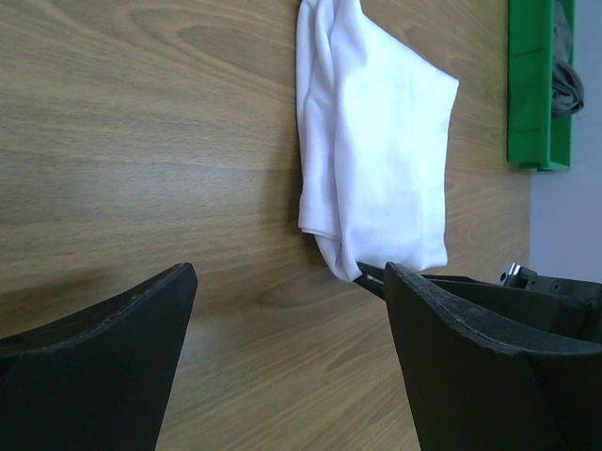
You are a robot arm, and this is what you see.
To be level with the white fabric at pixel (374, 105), the gripper must still advance 14.4 centimeters.
Measured left/right from the fingertips, the white fabric sits 5.5 centimeters right.
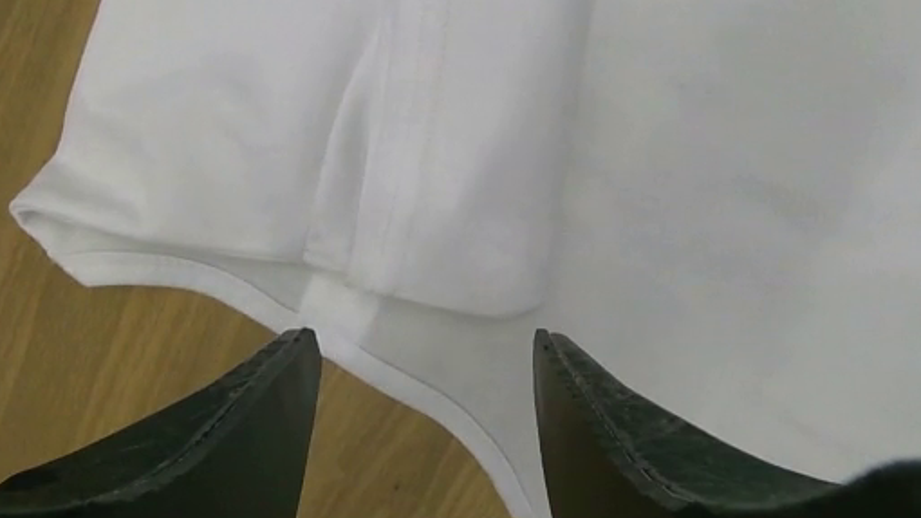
To be level with the white fabric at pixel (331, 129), the gripper must still advance 9.8 centimeters.
Measured left/right from the fingertips, the white fabric sits 3.3 centimeters left.
